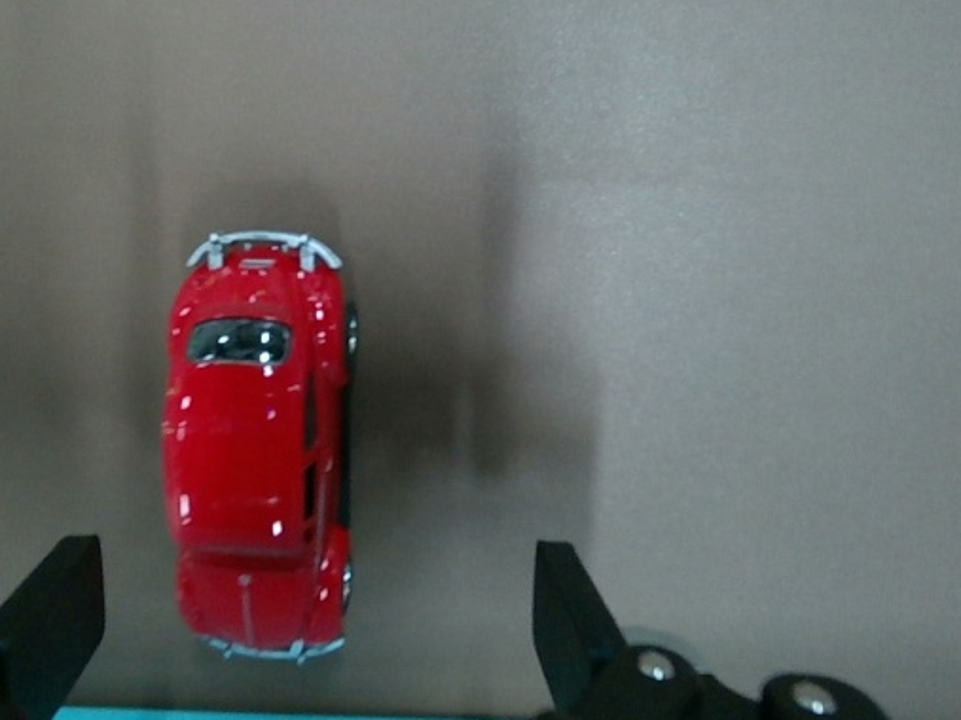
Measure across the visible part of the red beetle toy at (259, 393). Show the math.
True size: about 10.5 cm
Opposite edges: (253, 655), (263, 232)
Size in pixels = sqrt((263 - 253)^2 + (655 - 232)^2) = 423 px
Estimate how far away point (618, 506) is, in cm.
19.2
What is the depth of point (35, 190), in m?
0.197
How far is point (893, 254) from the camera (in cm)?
17.6
